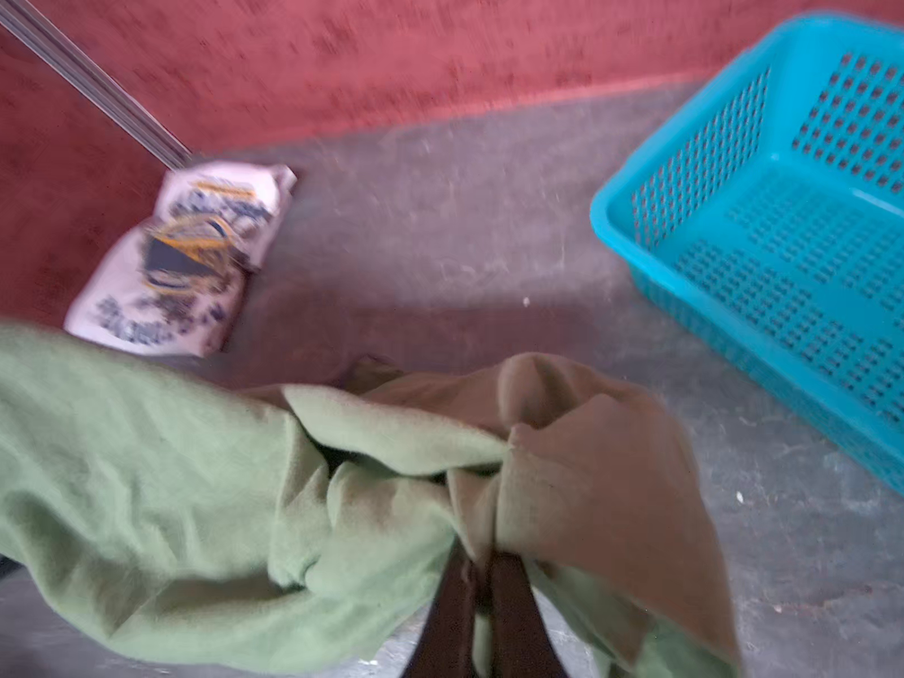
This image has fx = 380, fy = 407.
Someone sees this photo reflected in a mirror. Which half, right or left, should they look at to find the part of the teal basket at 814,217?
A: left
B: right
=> A
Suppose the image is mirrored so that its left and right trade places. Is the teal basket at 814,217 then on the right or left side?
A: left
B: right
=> A
